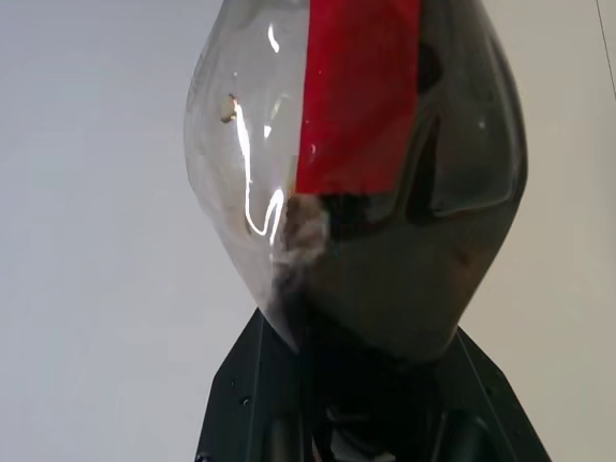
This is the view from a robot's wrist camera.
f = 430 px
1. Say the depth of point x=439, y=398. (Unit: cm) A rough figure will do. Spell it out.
Seven centimetres.
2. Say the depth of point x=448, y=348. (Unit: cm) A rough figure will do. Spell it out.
Seven centimetres.
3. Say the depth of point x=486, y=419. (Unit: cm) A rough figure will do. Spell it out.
Six centimetres.
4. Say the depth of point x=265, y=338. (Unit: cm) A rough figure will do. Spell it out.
Seven centimetres.
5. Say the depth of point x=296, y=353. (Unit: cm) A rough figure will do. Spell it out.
Seven centimetres.
